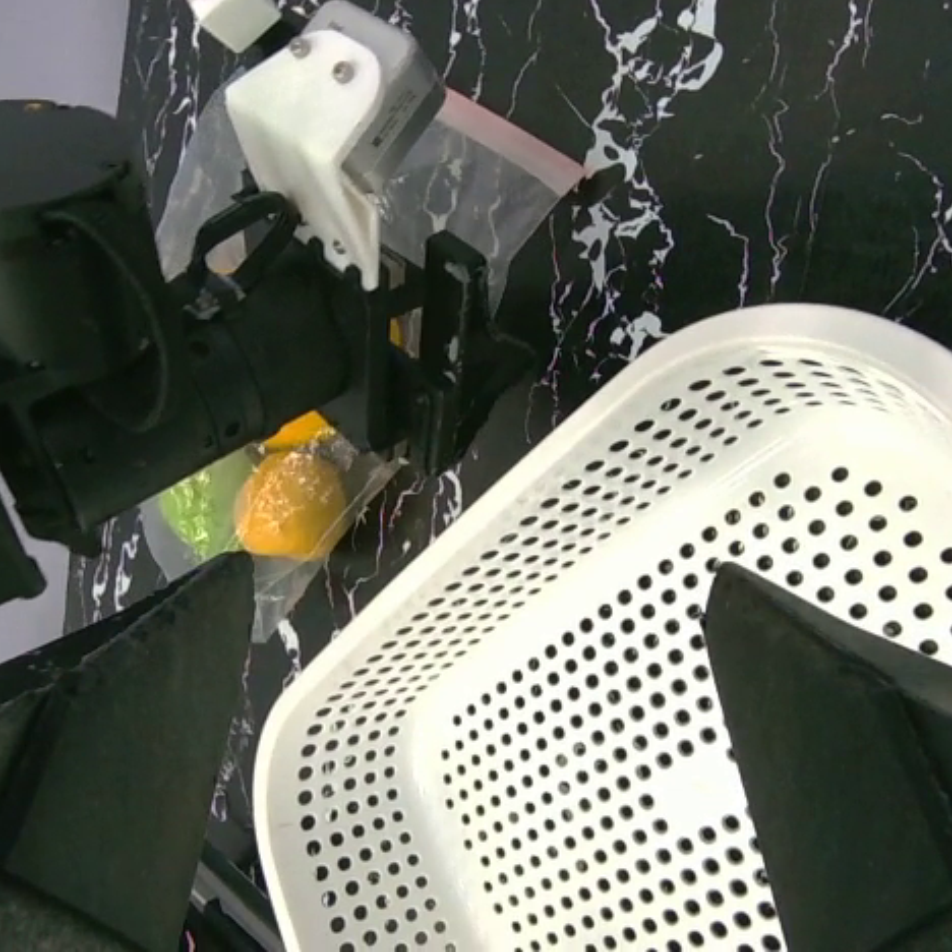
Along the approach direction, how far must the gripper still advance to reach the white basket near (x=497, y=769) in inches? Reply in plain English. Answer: Around 2.2 inches forward.
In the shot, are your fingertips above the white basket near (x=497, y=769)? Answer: Yes.
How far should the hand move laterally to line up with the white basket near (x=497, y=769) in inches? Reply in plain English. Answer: 0.4 inches to the right, roughly.
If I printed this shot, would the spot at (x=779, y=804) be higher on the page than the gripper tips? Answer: No.
